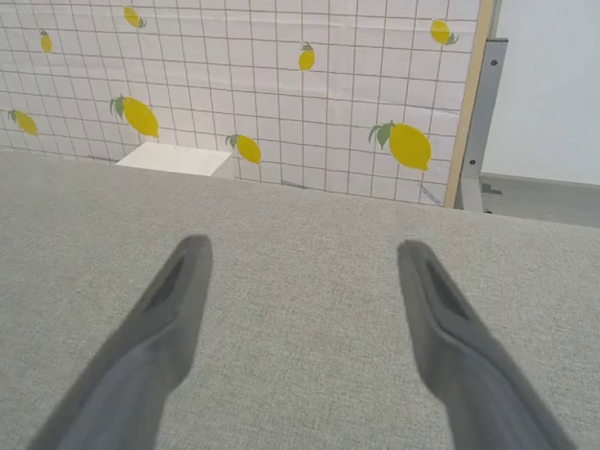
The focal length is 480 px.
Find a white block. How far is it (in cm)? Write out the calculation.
Position in the image: (165, 157)
Edges: (131, 153), (236, 166)
Span in pixels = √((236 - 131)² + (166 - 153)²) = 106 px
Actual span ≈ 23.5 cm
Distance = focal length × actual span / span in pixels = 480 × 23.5 / 106 = 106.4 cm
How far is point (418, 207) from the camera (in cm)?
43.0
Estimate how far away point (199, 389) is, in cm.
25.4
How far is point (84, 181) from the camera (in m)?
0.476
